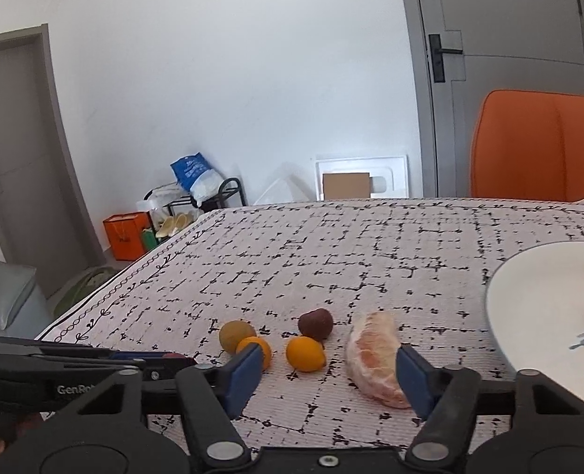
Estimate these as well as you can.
The camera depth at the plate at (553,285) is 0.2 meters.
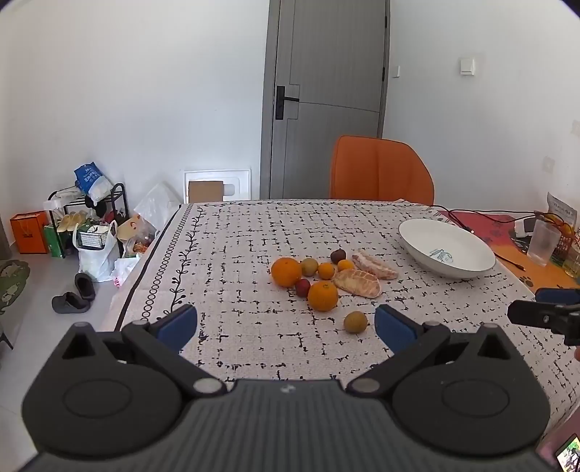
The camera depth at the empty white bowl at (448,247) is 0.5 meters.
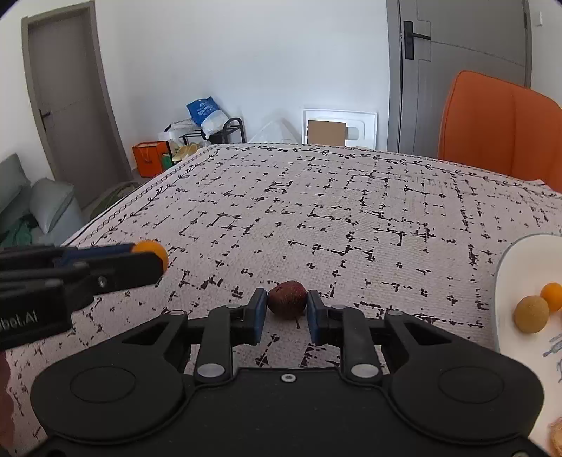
The camera depth at the surface at (129,146) is 2.2 meters.
